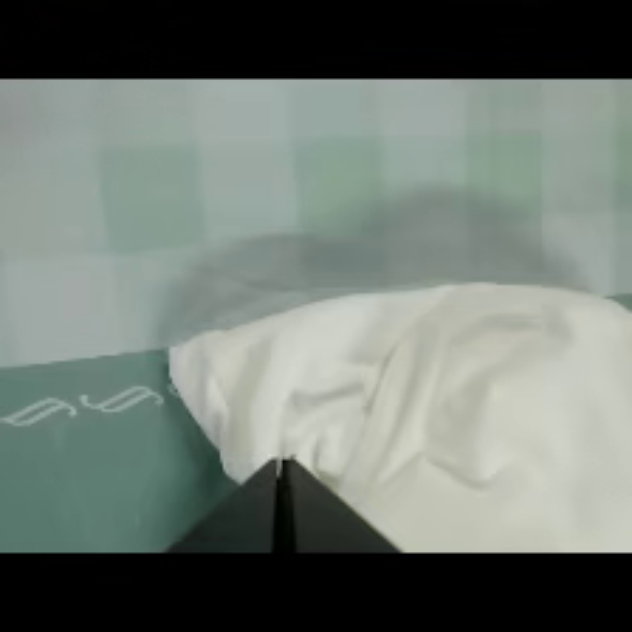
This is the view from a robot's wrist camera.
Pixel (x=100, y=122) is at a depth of 26.8 centimetres.
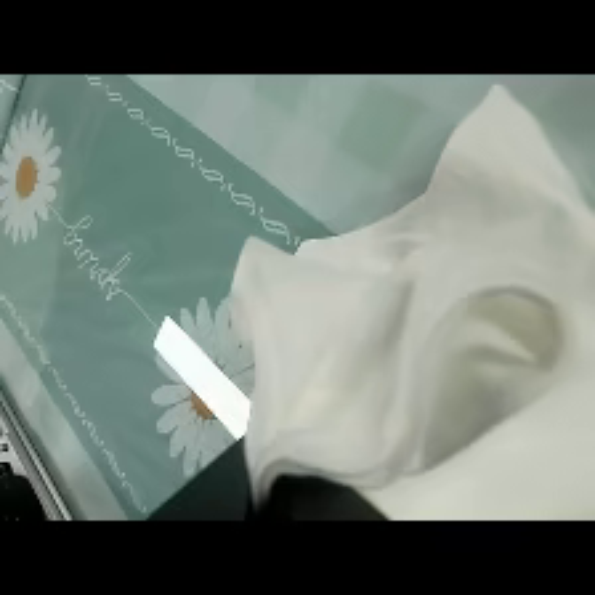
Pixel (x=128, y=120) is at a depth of 48.7 centimetres.
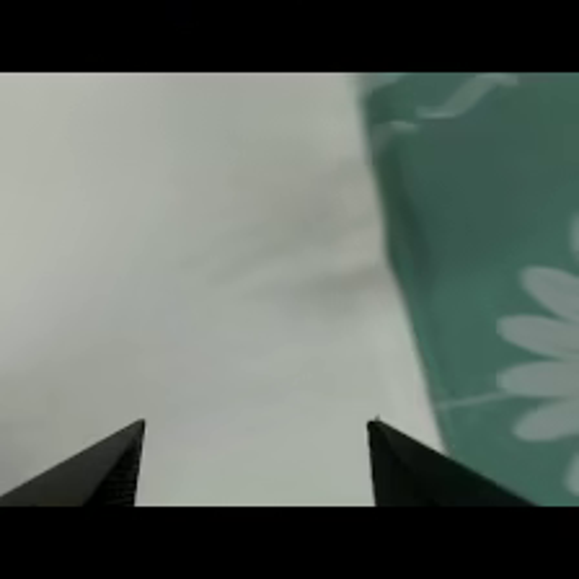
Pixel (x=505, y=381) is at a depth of 23.0 centimetres.
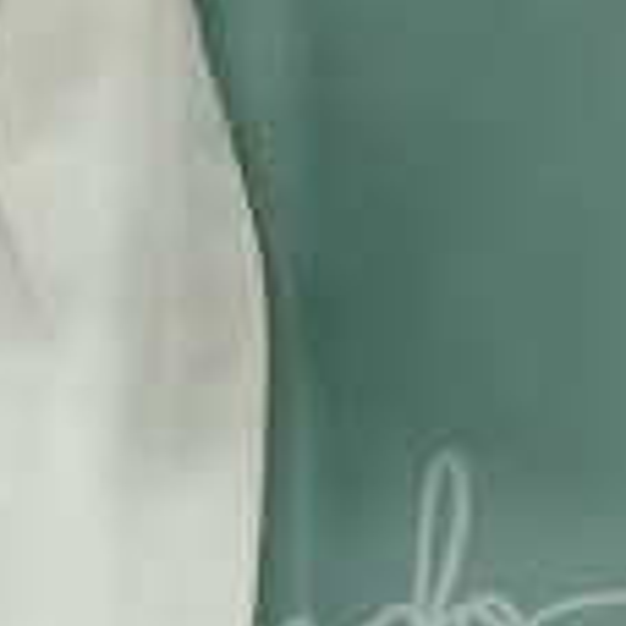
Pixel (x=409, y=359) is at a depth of 21.0 centimetres.
